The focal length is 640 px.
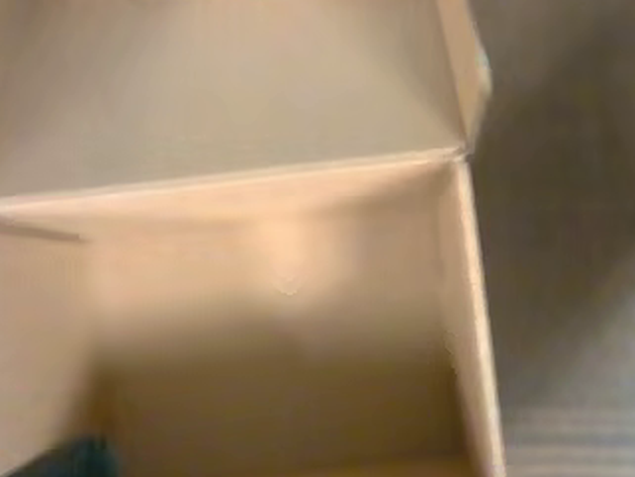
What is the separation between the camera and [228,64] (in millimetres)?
266

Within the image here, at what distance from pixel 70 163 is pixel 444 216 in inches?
6.13

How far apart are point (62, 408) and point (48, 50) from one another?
6.12 inches

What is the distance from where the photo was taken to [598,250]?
31.4cm

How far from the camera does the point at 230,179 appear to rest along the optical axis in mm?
239

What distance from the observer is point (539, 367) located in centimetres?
31.5

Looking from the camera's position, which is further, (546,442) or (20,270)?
(546,442)

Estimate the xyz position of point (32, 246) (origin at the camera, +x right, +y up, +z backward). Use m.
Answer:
(-0.124, -0.004, -0.301)

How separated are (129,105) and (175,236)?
0.095 meters

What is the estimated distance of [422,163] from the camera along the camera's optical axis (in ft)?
0.764

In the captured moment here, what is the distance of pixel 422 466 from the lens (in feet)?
1.016

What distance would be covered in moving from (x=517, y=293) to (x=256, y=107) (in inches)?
6.38

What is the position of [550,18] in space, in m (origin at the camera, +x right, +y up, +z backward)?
(0.122, 0.115, -0.323)

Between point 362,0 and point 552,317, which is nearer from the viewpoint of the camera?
point 362,0

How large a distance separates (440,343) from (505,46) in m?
0.157

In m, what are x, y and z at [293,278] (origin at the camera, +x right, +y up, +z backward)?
(-0.011, -0.020, -0.332)

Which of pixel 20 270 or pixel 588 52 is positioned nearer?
pixel 20 270

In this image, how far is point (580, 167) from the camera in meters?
0.317

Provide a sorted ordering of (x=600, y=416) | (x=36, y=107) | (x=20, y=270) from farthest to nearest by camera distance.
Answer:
(x=600, y=416) > (x=20, y=270) > (x=36, y=107)

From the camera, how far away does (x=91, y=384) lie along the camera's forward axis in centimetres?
33.3

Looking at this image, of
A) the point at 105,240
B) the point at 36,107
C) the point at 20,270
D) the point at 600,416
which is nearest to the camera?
the point at 36,107

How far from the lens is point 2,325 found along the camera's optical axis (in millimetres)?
272

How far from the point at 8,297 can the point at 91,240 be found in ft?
0.223
